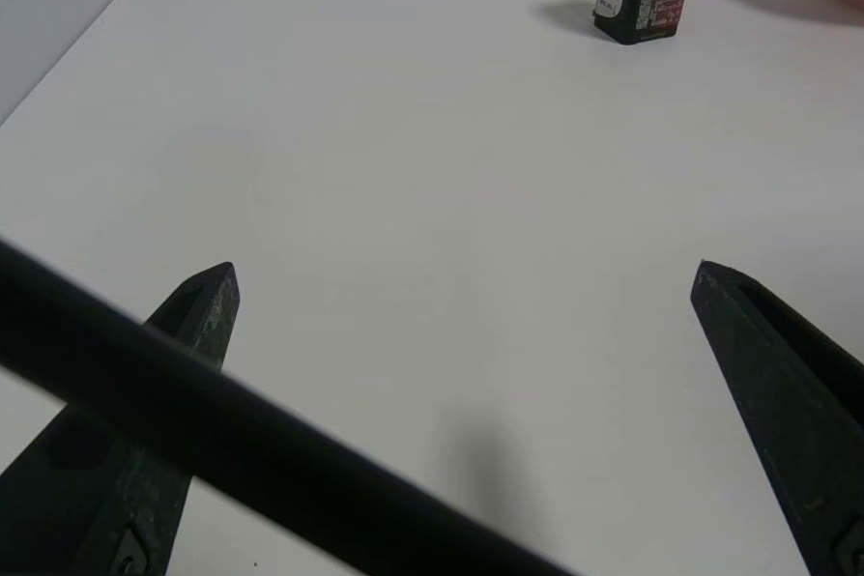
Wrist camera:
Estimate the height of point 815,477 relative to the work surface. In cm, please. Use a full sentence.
Measured up from the work surface, point 815,477 is at 8.8 centimeters.

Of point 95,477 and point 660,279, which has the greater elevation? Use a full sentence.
The one that's higher is point 95,477.

